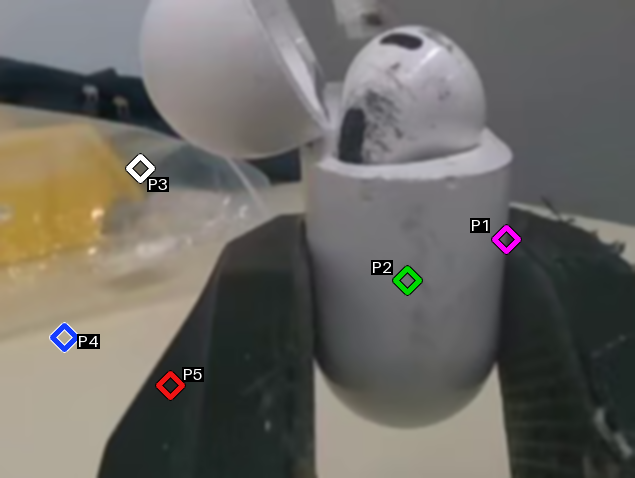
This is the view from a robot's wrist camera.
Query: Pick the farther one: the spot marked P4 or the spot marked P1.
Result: spot marked P4
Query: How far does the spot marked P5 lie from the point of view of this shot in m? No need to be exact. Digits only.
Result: 0.07
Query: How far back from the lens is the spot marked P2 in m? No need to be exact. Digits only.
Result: 0.08
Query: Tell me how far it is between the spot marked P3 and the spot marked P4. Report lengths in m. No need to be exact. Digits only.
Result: 0.14
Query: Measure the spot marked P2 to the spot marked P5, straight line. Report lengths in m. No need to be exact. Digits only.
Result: 0.02
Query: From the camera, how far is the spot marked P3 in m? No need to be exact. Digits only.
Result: 0.53
